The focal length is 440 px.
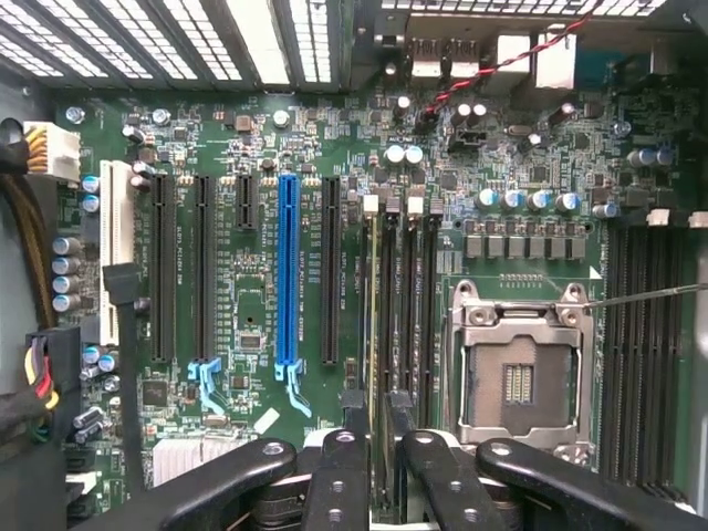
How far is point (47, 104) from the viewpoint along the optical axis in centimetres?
20.8

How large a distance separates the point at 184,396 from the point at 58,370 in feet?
0.186

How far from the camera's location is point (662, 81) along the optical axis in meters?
0.218

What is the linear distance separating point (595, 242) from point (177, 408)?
0.744ft

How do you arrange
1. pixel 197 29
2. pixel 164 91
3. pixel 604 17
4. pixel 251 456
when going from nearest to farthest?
pixel 251 456
pixel 197 29
pixel 604 17
pixel 164 91

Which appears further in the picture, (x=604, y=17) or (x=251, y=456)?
(x=604, y=17)

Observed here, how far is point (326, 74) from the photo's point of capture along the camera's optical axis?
19.4 cm

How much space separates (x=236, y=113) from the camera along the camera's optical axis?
213 mm

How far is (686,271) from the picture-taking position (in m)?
0.221

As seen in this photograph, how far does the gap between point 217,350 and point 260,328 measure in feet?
0.080

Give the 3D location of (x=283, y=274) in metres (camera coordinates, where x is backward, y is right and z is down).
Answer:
(-0.208, -0.033, 0.002)

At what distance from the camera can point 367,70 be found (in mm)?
205

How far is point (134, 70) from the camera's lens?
0.623ft

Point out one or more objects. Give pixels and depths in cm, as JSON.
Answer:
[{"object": "ram", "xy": [373, 319], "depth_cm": 21.6}, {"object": "motherboard", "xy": [256, 300], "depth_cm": 21.6}, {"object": "open processor socket", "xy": [519, 377], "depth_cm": 21.8}]

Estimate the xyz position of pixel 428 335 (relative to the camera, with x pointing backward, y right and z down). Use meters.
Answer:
(-0.216, 0.038, 0.032)

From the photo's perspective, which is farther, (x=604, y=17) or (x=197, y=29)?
(x=604, y=17)

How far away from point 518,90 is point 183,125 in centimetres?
16.1

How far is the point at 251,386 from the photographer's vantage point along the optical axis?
218 mm
